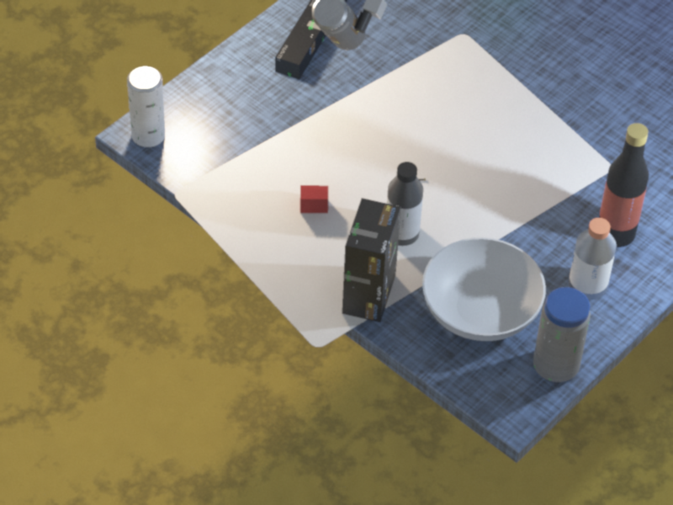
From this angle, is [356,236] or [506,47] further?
[506,47]

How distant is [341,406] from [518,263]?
1022 mm

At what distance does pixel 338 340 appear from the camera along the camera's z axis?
4076 mm

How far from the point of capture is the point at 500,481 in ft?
12.729

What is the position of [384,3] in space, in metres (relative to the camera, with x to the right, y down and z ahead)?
(0.070, -0.365, 3.003)

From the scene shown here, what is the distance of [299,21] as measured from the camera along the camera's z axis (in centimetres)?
332.9

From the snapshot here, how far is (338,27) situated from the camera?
294.9 cm

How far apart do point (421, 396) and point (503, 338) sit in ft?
3.502

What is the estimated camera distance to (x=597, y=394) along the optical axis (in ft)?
13.160

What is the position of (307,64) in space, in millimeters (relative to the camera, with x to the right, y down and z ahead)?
(-47, -305, 3311)

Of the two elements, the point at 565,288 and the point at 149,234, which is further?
the point at 149,234

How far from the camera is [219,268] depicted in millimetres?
4180

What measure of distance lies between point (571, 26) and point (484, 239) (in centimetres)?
53.3

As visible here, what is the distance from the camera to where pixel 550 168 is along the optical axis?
10.475ft

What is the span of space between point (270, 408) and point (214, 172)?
2.982 feet

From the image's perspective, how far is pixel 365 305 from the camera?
9.757 feet

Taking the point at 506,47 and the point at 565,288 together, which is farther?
the point at 506,47
